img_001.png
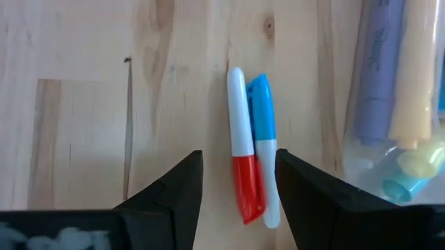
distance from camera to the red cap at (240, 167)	12.6 centimetres
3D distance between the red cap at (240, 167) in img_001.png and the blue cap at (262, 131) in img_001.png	2.3 centimetres
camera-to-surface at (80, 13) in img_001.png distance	12.1 centimetres
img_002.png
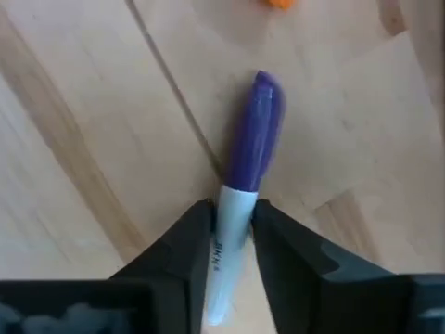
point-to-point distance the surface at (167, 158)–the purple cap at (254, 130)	2.8 centimetres
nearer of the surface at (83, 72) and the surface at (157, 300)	the surface at (157, 300)
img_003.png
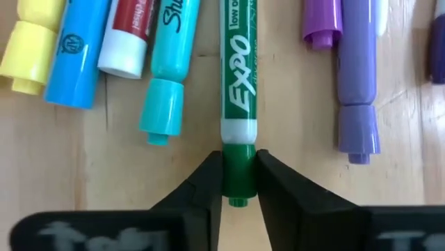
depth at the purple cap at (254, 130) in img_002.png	8.7 centimetres
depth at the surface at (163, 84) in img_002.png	9.0 centimetres
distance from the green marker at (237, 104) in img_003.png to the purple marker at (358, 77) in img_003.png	5.9 centimetres
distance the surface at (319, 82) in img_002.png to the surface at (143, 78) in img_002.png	5.6 centimetres
